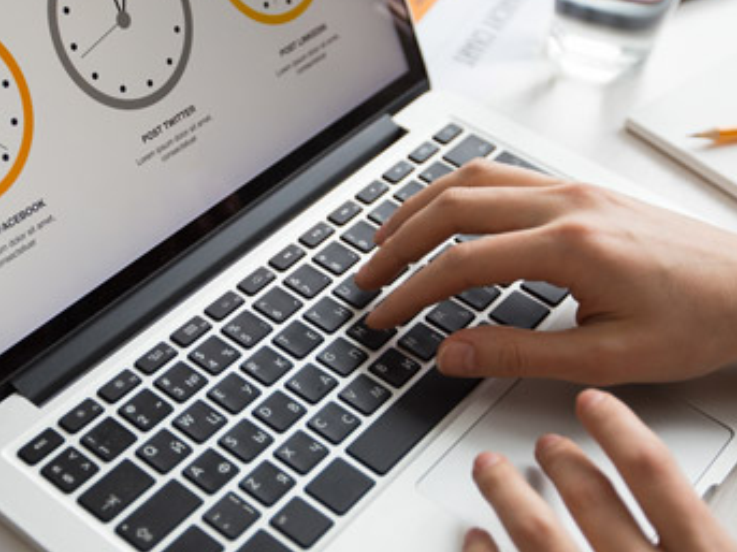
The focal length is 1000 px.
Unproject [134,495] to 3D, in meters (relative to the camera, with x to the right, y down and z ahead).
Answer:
(-0.11, 0.10, 0.46)

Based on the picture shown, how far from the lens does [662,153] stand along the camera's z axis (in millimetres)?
734

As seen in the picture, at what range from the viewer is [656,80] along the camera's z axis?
80 cm

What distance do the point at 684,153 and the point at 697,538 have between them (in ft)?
1.15

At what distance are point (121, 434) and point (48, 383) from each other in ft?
0.18

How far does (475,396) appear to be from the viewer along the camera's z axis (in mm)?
541

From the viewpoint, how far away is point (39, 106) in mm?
513

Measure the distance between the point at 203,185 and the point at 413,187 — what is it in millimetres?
141

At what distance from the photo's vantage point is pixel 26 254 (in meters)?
0.51

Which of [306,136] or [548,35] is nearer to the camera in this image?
[306,136]

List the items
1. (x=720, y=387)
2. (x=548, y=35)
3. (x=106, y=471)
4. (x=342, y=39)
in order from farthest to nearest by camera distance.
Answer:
1. (x=548, y=35)
2. (x=342, y=39)
3. (x=720, y=387)
4. (x=106, y=471)

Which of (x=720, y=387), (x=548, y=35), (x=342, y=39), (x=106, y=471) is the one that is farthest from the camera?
(x=548, y=35)

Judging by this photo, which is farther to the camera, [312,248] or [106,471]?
[312,248]

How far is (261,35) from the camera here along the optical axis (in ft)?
2.03

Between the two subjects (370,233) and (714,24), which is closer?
(370,233)

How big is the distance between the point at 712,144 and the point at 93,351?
0.46 meters

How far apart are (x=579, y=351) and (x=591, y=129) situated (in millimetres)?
283

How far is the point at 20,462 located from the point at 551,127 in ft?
1.51

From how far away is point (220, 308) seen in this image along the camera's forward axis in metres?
0.55

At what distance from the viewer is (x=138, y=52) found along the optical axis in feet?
1.83

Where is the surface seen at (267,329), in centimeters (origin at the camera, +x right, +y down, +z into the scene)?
(-6, 3, 55)

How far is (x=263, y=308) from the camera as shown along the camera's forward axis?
1.83 feet

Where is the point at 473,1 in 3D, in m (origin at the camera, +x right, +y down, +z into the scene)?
(0.09, -0.24, 0.87)
